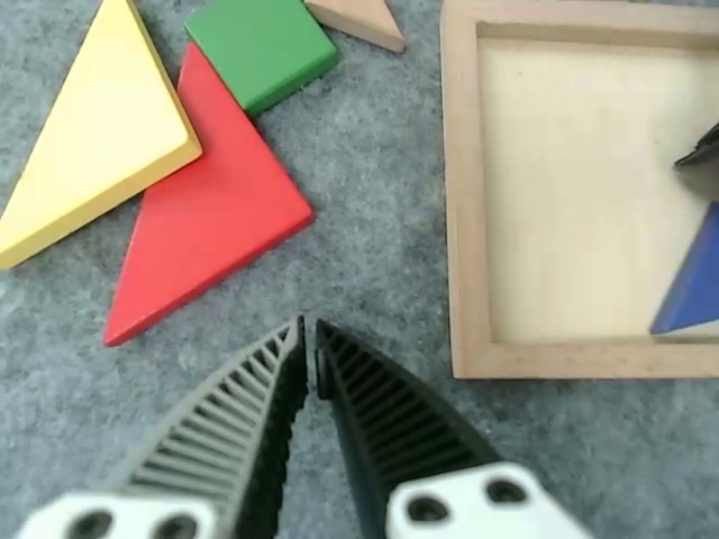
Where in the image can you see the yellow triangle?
column 97, row 135
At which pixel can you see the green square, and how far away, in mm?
column 261, row 46, 156 millimeters
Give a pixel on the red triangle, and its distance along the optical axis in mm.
column 209, row 213, 146 millimeters
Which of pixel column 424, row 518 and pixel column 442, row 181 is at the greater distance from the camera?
Pixel column 442, row 181
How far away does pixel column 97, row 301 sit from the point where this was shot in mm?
Approximately 147 millimeters
